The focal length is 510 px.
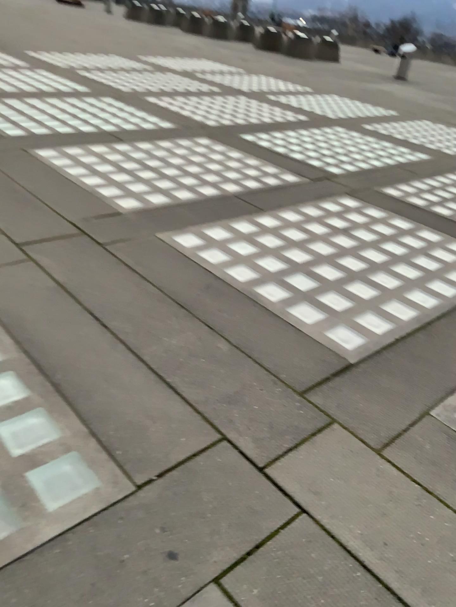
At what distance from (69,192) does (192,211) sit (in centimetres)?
101

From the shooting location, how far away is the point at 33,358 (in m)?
2.21

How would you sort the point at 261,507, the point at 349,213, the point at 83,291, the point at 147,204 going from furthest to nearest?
the point at 349,213 → the point at 147,204 → the point at 83,291 → the point at 261,507

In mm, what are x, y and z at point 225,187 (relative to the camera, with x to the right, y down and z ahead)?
(-14, -997, 4602)

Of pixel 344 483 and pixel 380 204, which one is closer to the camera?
pixel 344 483

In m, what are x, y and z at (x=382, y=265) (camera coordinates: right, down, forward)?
(1.10, -0.22, 3.61)

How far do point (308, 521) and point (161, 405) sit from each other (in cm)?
73

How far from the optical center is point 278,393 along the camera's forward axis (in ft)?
7.32

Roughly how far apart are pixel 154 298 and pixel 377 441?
54.7 inches

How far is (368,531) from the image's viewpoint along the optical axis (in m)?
1.68

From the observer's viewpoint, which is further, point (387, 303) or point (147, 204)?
point (147, 204)

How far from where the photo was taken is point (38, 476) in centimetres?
170

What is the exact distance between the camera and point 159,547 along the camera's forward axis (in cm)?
154

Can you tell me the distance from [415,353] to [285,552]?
143 centimetres

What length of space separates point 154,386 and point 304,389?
67 cm

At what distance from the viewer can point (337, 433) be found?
206 cm

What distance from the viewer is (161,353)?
2.38m

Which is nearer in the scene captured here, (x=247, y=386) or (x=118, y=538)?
(x=118, y=538)

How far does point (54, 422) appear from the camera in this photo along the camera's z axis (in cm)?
192

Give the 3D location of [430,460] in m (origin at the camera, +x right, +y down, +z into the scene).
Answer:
(0.80, 0.64, 1.99)

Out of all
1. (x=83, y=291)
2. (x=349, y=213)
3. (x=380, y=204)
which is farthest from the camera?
(x=380, y=204)

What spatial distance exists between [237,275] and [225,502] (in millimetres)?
1693

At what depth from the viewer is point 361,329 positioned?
2.78 meters
